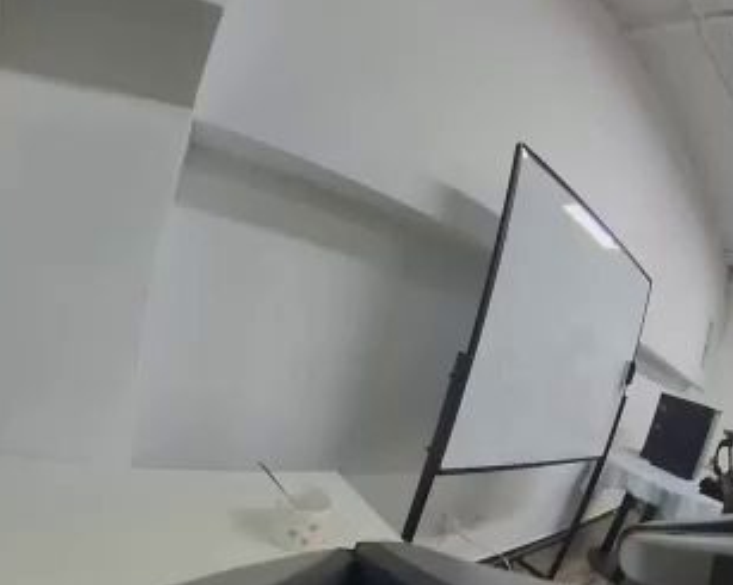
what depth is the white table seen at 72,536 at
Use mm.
340 millimeters.

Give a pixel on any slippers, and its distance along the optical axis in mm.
I can't see the slippers here.

